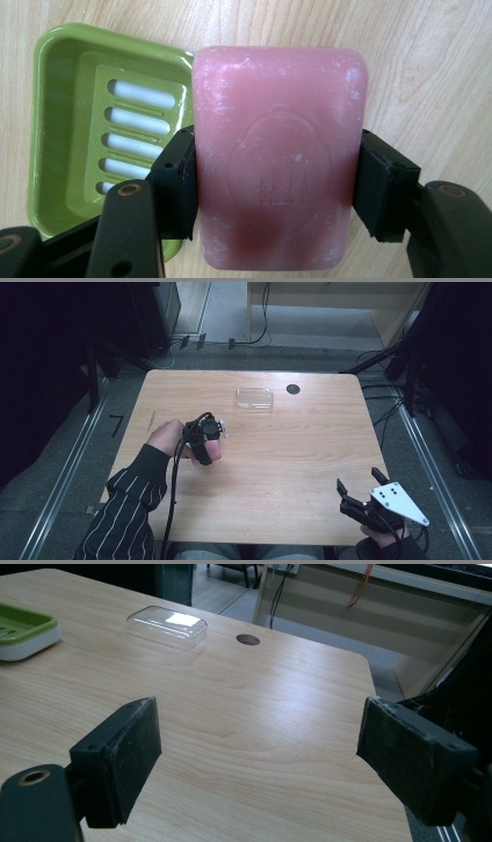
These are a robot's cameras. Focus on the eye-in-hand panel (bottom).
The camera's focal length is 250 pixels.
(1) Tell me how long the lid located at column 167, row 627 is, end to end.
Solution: Approximately 13.0 centimetres
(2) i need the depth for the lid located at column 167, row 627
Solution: Approximately 41.7 centimetres
